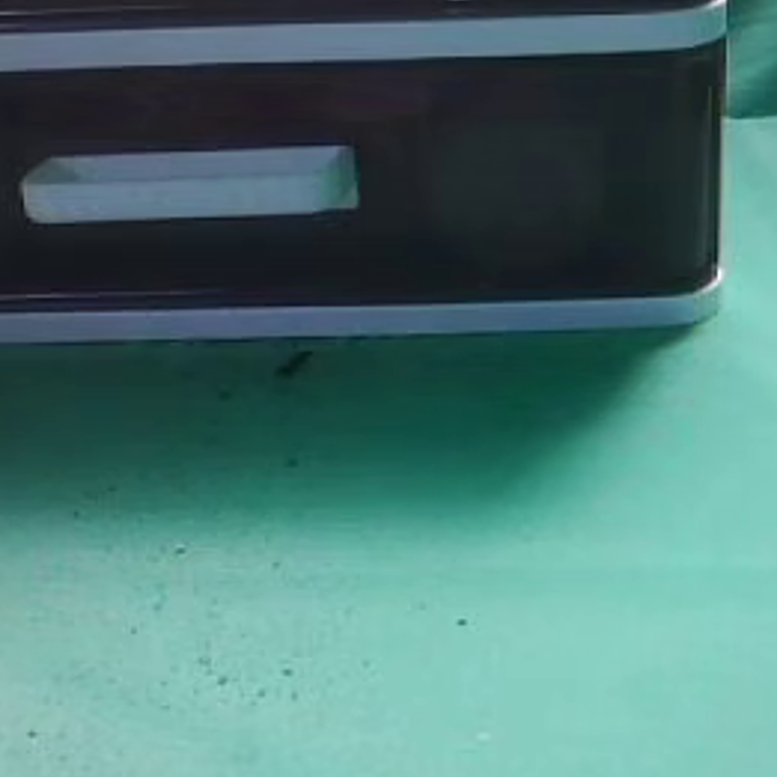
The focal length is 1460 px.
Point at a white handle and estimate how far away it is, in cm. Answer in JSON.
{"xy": [272, 180], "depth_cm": 43.8}
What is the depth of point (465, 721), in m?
0.330
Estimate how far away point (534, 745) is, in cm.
32.2
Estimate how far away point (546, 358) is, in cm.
47.0
